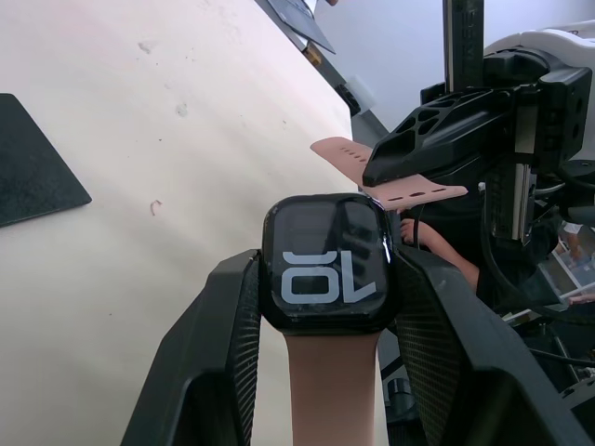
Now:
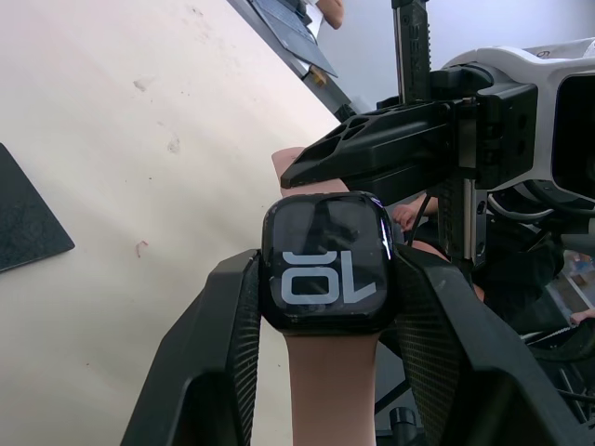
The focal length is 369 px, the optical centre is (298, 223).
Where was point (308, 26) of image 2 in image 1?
[305, 1]
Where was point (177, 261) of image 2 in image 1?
[190, 221]
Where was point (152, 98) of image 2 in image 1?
[158, 60]
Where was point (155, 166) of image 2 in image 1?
[165, 128]
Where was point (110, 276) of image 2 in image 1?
[126, 232]
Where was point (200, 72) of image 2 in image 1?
[203, 38]
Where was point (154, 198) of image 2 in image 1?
[165, 159]
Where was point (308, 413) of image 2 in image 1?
moved
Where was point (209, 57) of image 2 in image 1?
[211, 24]
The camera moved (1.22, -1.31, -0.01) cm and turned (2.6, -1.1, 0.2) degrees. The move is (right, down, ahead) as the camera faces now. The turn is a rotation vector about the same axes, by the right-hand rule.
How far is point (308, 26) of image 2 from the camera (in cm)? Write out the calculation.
Same point in image 1: (305, 1)
Lens distortion: small
Without the rotation = (305, 1) rotated by (-2.6, 1.1, -0.2) degrees = (311, 23)
Shift in x = 311 - 308 = 3 px, too small to triangulate
Estimated depth ≈ 104.6 cm
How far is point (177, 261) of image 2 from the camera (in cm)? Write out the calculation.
Same point in image 1: (190, 221)
Lens distortion: small
Without the rotation = (190, 221) rotated by (-2.6, 1.1, -0.2) degrees = (198, 238)
Shift in y = 238 - 261 = -23 px
Pixels from centre = 238 - 223 = 15 px
Depth = (focal length × move down - pixels from centre × move ahead) / shift = (369 × (-1.31) - 15 × (-0.01)) / (-23) = (-483.39 - (-0.15)) / (-23) = -483.24 / (-23) = 21.0 cm
